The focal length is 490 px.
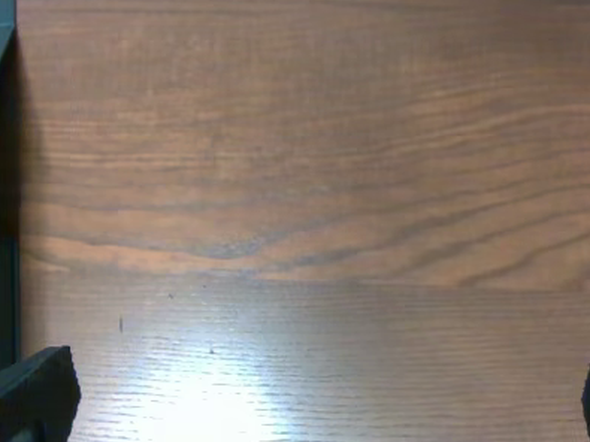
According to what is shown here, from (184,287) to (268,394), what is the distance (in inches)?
3.81

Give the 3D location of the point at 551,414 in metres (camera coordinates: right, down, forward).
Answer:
(0.169, 0.127, 0.315)

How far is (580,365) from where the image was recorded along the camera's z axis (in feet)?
1.027

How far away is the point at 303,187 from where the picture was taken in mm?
342

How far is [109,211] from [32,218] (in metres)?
0.064

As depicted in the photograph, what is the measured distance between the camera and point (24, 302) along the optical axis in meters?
0.372

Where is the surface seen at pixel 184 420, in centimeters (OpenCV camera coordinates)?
(-7.9, 14.3, 35.2)

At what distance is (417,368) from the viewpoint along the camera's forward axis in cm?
32.9

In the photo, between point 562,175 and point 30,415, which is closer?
point 30,415

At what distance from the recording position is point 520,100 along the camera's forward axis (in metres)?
0.320

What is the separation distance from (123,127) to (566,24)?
32.0 cm

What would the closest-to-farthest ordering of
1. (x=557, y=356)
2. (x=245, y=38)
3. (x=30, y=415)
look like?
(x=30, y=415), (x=557, y=356), (x=245, y=38)

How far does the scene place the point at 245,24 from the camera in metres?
0.349

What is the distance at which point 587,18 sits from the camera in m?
0.314

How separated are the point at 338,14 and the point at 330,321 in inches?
8.52

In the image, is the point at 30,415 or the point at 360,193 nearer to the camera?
the point at 30,415

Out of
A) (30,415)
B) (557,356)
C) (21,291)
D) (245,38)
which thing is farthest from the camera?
(21,291)

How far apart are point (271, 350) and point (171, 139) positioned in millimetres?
169

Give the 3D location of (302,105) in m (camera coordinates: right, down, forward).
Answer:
(0.005, -0.082, 0.342)

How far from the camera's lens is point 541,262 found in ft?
1.041

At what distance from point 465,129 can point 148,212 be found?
0.233 metres

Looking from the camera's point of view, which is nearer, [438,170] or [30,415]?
[30,415]

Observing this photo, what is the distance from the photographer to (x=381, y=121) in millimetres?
334
